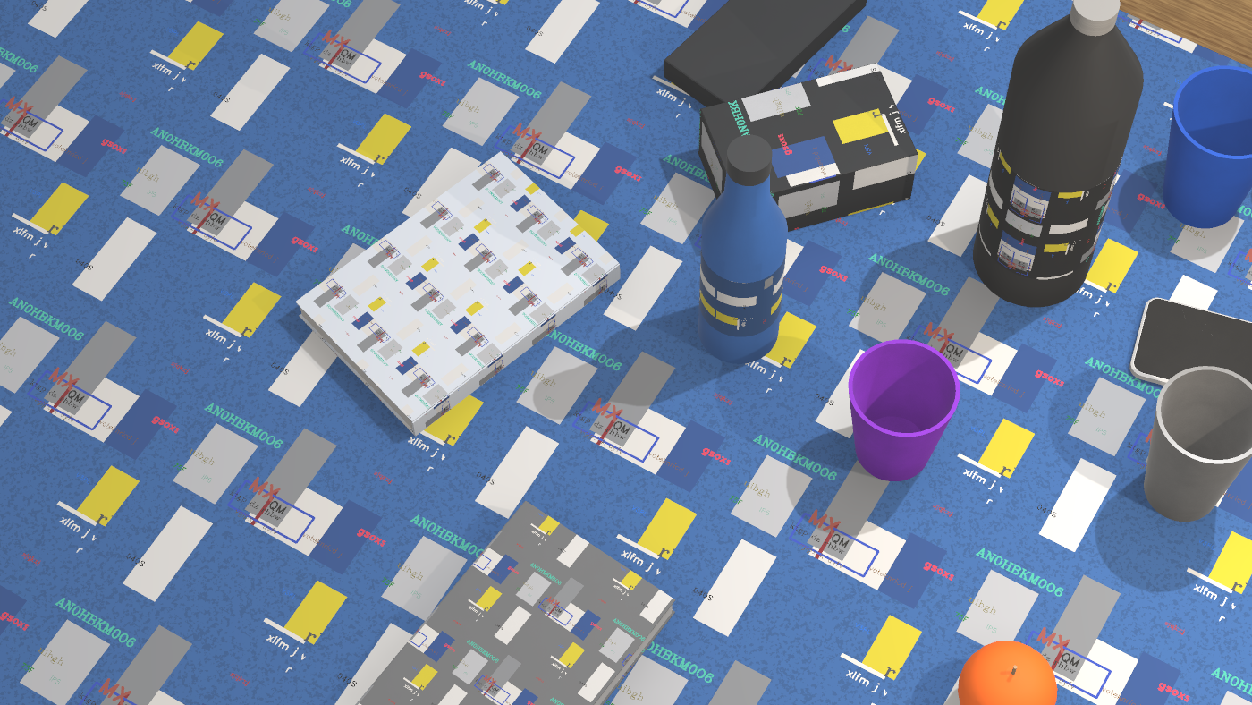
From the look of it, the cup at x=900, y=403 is 176 cm from the camera.
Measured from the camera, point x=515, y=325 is 179 cm away.
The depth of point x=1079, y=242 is 175 cm.
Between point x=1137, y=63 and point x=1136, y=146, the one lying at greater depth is point x=1136, y=146.
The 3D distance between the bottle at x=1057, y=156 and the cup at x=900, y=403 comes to 22 cm.
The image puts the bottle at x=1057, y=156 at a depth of 165 cm.
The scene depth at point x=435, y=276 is 181 cm.
